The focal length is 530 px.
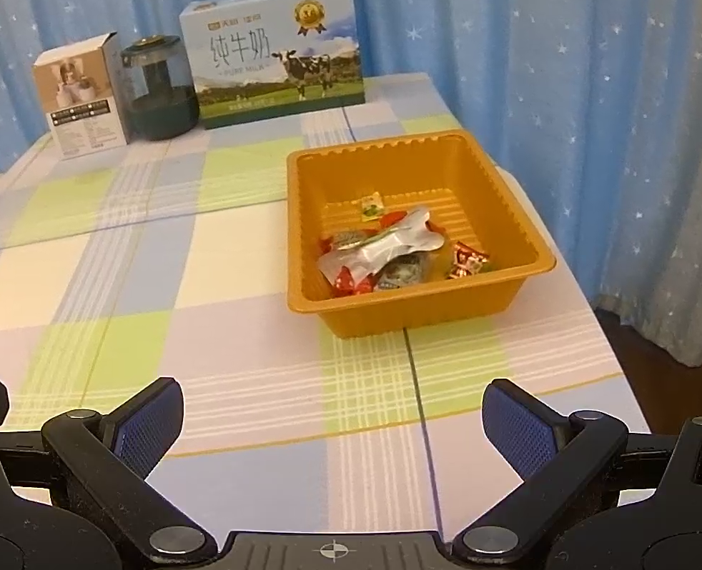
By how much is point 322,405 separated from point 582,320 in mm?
236

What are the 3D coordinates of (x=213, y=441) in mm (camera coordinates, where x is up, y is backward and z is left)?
(-121, -393, 105)

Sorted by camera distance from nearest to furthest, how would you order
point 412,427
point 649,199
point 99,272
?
point 412,427
point 99,272
point 649,199

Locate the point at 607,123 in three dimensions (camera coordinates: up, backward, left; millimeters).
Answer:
(337, -1017, -551)

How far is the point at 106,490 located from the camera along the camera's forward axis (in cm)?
6.7

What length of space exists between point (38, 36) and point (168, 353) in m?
1.086

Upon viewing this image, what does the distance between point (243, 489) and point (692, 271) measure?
1.199m

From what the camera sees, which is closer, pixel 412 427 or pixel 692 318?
pixel 412 427

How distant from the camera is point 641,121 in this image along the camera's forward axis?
101.7 centimetres

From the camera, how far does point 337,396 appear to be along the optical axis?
16.42 inches

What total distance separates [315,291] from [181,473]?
0.186m

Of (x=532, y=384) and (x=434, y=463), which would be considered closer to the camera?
(x=434, y=463)

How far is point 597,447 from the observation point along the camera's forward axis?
0.079 metres

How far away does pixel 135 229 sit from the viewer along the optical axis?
2.090 ft

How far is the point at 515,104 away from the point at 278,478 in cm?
90.1

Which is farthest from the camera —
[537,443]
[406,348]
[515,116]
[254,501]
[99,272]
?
[515,116]

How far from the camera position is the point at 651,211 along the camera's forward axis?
45.19 inches

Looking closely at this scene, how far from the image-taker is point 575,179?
106.8 cm

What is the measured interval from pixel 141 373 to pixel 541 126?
0.901 m

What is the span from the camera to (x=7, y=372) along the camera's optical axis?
0.461 metres

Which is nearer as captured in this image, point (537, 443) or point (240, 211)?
point (537, 443)

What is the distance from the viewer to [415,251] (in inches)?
19.17

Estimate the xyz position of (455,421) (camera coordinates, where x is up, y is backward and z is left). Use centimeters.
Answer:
(-10.2, -38.7, -7.8)
